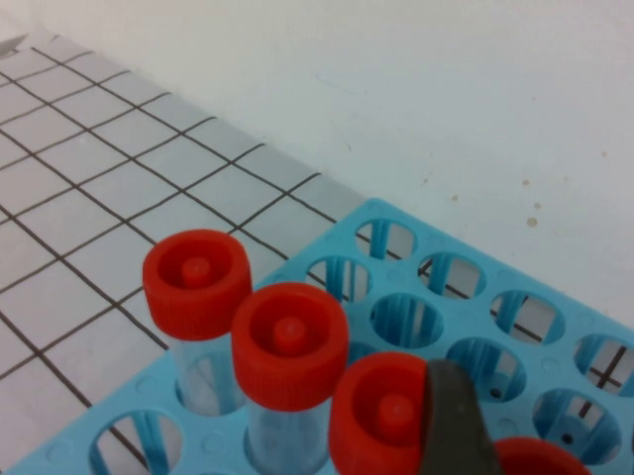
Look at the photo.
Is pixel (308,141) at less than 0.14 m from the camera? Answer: No
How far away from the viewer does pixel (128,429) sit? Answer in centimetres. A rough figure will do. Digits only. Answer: 23
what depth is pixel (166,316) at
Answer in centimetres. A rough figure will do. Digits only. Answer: 15
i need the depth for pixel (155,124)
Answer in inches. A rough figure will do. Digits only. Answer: 15
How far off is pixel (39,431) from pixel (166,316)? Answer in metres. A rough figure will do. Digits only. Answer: 0.11
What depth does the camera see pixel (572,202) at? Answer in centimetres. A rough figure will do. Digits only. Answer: 25
